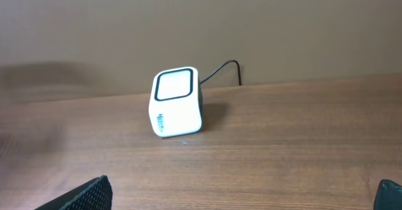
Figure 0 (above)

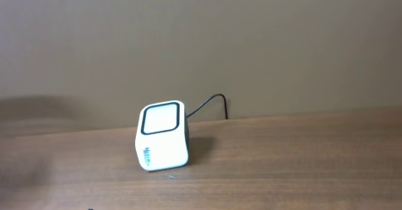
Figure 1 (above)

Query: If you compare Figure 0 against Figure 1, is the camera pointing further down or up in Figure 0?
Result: down
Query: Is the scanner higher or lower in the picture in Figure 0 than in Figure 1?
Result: higher
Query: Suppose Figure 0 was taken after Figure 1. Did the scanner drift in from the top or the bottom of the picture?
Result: the bottom
